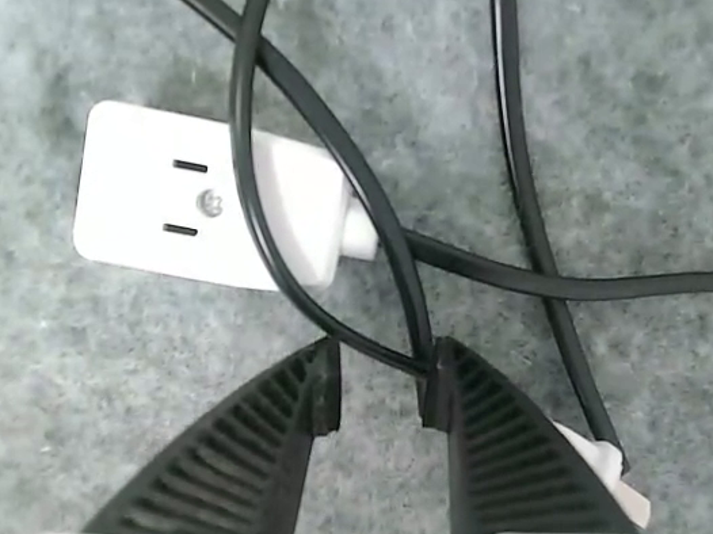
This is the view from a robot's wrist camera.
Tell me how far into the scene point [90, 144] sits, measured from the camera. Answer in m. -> 0.115 m
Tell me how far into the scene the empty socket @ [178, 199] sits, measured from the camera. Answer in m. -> 0.116 m
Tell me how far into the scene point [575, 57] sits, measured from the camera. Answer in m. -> 0.129 m
